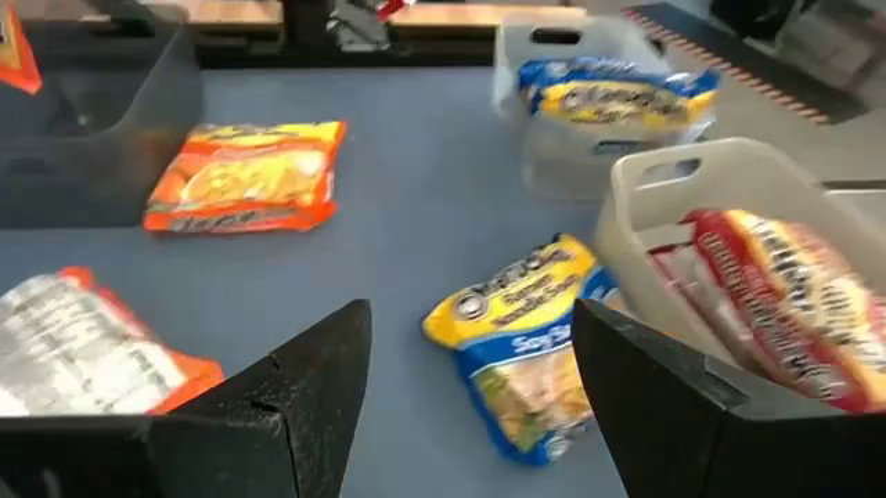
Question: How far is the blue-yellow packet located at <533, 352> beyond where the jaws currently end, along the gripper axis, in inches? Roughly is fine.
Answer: 5in

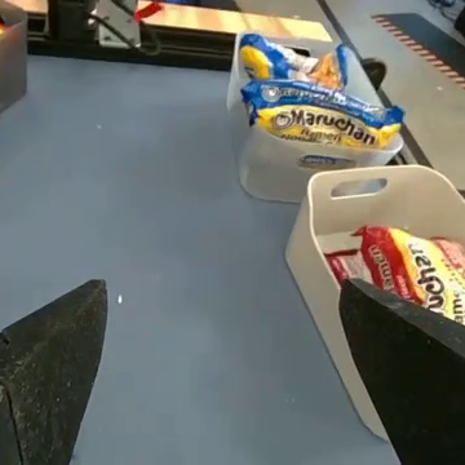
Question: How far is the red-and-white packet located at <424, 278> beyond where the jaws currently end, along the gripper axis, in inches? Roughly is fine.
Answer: 6in

